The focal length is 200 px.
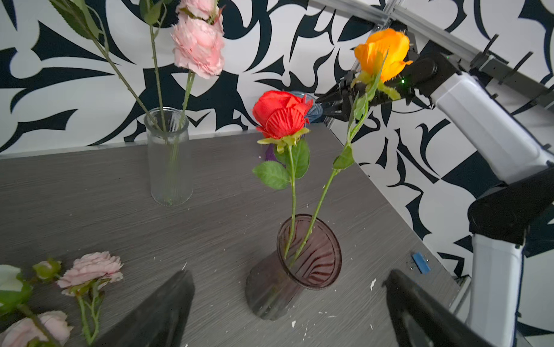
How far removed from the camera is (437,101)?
34.9cm

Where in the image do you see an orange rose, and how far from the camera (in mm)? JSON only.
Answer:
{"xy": [383, 53], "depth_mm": 262}

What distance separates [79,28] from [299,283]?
1.331 ft

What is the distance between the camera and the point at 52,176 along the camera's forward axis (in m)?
0.444

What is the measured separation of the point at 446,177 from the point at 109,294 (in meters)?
0.876

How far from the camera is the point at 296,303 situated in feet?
1.429

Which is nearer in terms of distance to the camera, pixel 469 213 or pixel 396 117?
pixel 469 213

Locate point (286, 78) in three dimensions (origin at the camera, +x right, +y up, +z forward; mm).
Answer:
(36, 304, 687)

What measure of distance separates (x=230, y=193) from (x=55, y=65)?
410 mm

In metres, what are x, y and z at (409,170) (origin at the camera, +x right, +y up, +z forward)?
(0.481, 0.011, 0.709)

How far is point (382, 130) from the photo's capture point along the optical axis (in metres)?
0.766

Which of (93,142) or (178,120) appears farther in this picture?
(93,142)

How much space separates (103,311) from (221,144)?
1.420 ft

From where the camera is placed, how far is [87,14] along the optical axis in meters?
0.236

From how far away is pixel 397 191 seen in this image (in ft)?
2.494

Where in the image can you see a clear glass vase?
(170, 157)

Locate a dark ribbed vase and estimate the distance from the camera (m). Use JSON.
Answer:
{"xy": [291, 277], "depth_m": 0.253}

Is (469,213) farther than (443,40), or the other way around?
(443,40)

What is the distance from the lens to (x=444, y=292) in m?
0.558

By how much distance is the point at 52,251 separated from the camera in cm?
37.1
